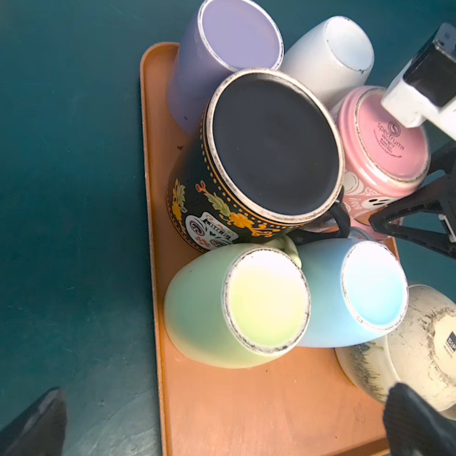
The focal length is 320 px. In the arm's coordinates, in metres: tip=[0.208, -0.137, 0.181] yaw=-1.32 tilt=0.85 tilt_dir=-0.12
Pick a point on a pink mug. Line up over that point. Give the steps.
Pink mug: at (385, 141)
Spot straight below the gripper: (142, 349)
Offset right in the picture ≈ 0.150 m
Offset up in the picture ≈ 0.138 m
Picture right, in the arm's axes = (cos(yaw), sin(yaw)) = (cos(-1.32), sin(-1.32)) = (0.248, -0.969)
Picture up, in the arm's axes = (-sin(yaw), cos(yaw)) = (0.969, 0.248)
Move = offset right × picture right + offset up × picture up = 0.150 × (0.248, -0.969) + 0.138 × (0.969, 0.248) = (0.171, -0.111) m
Goal = tip + move = (0.208, -0.137) + (0.171, -0.111) = (0.379, -0.248) m
Length of the move = √(0.171² + (-0.111)²) = 0.204 m
Lined up before moving (within 0.02 m)? 0.204 ≥ 0.02, so no
